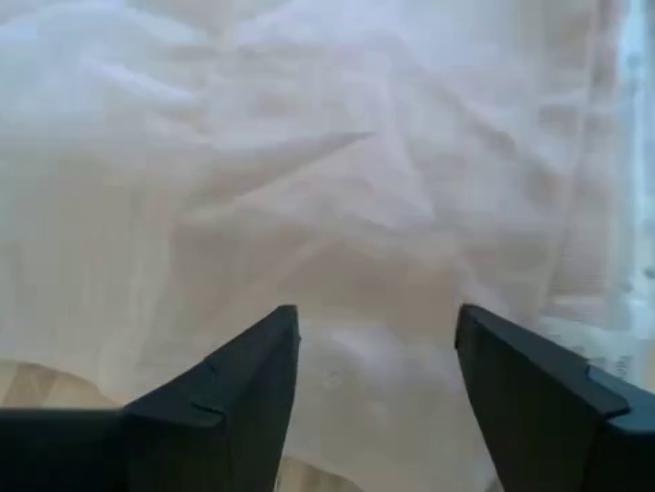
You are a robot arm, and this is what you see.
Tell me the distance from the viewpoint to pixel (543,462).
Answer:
About 6.8 centimeters.
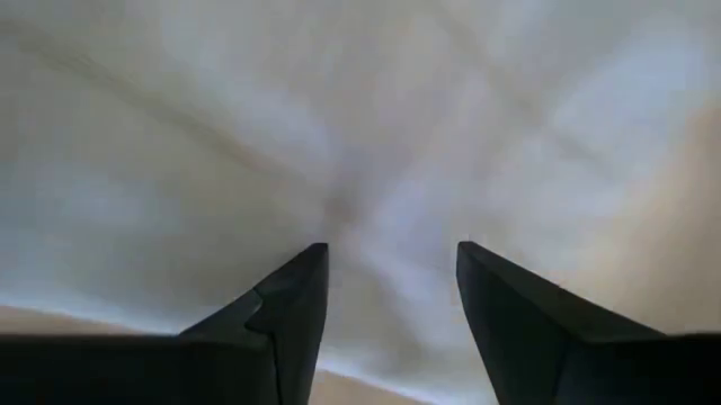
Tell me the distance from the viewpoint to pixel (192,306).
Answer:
About 12.2 centimeters.
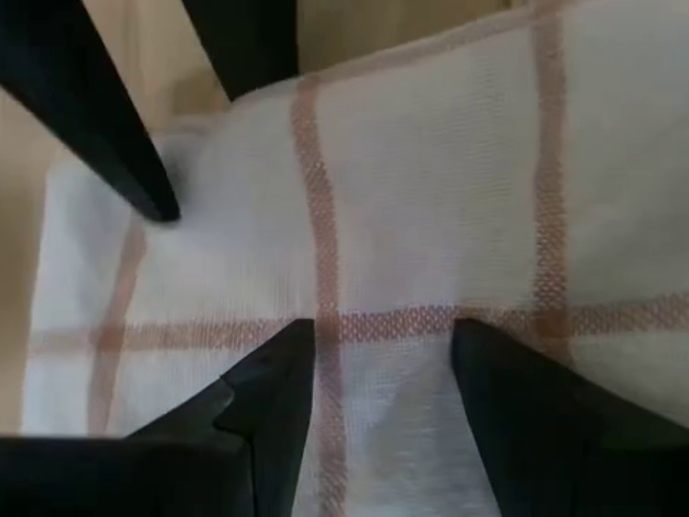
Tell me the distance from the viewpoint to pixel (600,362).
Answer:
About 9.0 centimeters.
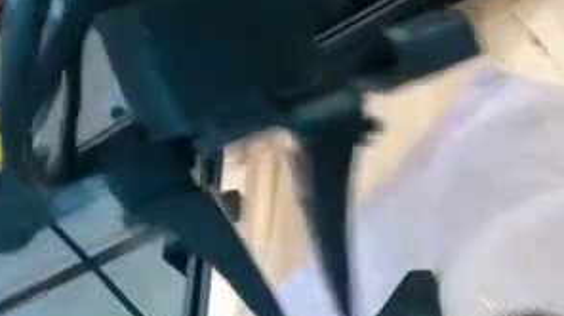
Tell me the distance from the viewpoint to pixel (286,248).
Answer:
About 34.1 centimeters.
